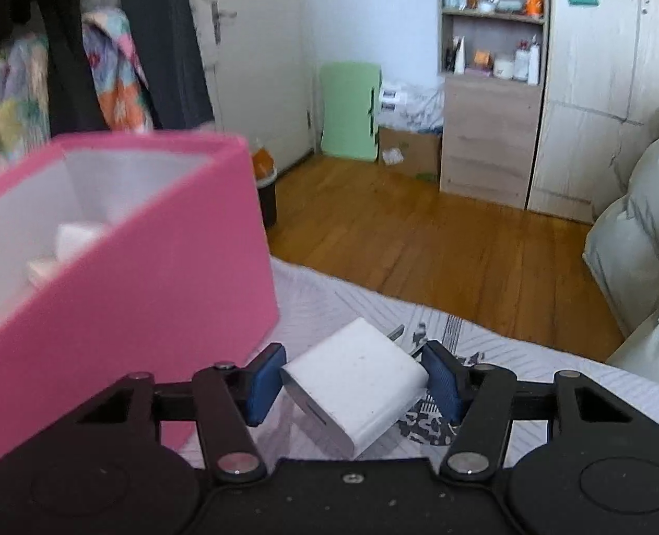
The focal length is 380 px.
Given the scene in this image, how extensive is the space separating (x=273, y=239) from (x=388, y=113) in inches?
36.28

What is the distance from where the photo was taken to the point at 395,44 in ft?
6.04

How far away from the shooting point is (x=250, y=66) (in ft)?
5.64

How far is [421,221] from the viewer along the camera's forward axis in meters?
1.71

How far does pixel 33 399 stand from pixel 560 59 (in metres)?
1.81

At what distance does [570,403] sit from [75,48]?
3.546 feet

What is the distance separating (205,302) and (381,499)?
0.429ft

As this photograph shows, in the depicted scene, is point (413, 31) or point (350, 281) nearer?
point (350, 281)

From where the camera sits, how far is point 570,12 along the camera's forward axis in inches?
43.37

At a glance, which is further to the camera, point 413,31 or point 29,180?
point 413,31

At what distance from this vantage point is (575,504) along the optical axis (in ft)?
0.13

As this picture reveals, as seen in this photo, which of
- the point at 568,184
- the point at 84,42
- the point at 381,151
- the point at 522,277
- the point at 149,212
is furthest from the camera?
the point at 381,151

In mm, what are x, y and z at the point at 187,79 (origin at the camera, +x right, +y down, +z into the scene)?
(-324, -421, 766)

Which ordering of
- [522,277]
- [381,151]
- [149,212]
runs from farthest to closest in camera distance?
1. [381,151]
2. [522,277]
3. [149,212]

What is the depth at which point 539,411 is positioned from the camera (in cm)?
8.4

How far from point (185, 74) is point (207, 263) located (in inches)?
30.97

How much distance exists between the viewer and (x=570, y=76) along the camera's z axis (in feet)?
4.16

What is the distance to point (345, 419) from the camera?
0.366ft

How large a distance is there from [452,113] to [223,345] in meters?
1.78

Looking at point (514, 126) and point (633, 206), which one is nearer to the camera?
point (633, 206)

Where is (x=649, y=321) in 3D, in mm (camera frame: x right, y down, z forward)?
(480, 83, 437)

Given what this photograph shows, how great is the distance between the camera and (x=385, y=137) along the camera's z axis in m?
2.04

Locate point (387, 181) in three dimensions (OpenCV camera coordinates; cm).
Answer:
(31.1, -46.2, 205.7)
